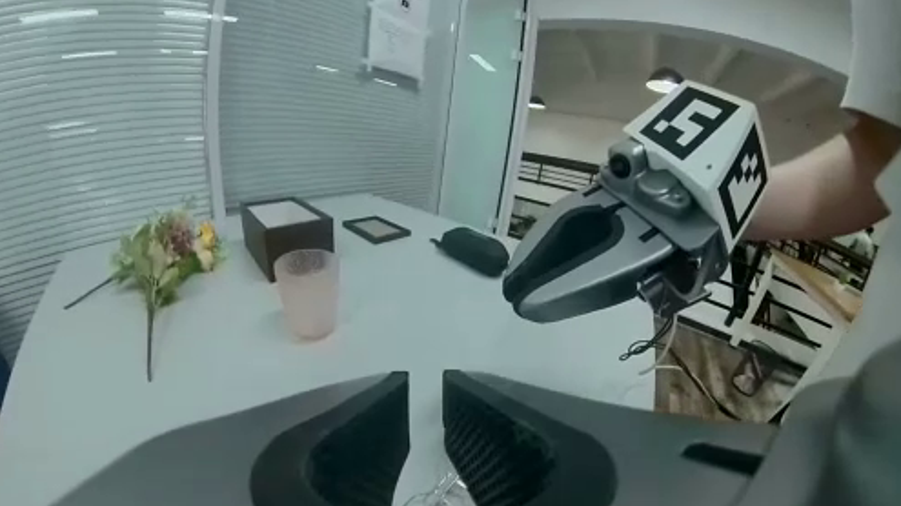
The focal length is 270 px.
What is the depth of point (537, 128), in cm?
511.2
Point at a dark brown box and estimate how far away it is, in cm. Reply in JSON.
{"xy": [266, 244], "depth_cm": 40.3}
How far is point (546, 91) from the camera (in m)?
4.43
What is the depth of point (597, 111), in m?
4.08
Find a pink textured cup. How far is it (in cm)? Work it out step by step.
Position in the image: (313, 299)
Endpoints: (281, 294), (337, 294)
Apparent size = 337 − 281 = 56 px
Physical size ≈ 6.4 cm
Distance from the camera = focal length × physical size / apparent size = 270 × 6.4 / 56 = 30.9 cm
